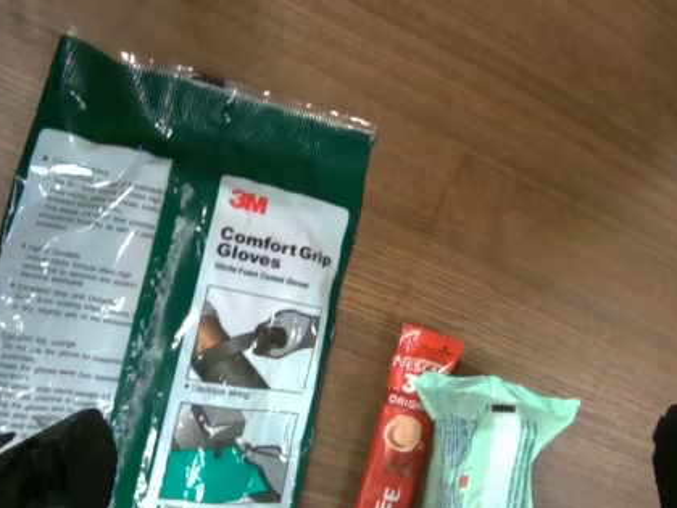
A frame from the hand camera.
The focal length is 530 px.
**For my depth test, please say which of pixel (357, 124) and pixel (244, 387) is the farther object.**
pixel (357, 124)

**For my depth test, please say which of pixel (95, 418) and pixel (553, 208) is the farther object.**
pixel (553, 208)

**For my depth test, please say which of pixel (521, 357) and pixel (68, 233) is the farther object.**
pixel (521, 357)

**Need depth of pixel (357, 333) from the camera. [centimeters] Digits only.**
25.1

